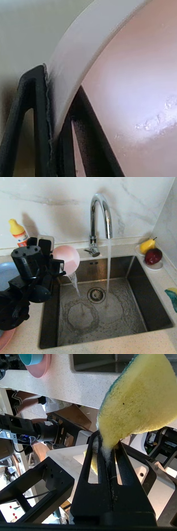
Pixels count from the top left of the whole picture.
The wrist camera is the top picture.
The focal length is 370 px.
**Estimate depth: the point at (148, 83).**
roughly 18.3cm

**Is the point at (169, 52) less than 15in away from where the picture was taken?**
yes

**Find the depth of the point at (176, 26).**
roughly 17.2cm

